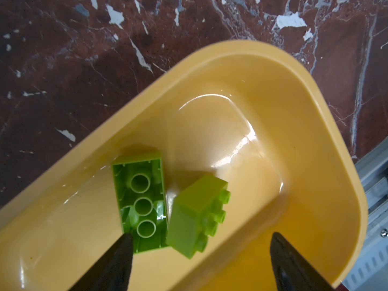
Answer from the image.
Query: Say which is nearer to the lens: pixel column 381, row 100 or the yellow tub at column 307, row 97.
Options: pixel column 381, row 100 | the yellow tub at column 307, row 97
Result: the yellow tub at column 307, row 97
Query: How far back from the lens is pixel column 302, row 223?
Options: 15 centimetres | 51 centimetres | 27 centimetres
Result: 15 centimetres
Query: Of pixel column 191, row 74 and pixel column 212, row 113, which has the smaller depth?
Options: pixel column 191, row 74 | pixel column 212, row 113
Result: pixel column 191, row 74
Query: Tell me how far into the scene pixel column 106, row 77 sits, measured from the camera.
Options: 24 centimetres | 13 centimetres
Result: 13 centimetres
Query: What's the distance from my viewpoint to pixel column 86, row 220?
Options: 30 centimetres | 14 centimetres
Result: 14 centimetres
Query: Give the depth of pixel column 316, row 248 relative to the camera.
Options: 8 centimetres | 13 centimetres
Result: 13 centimetres
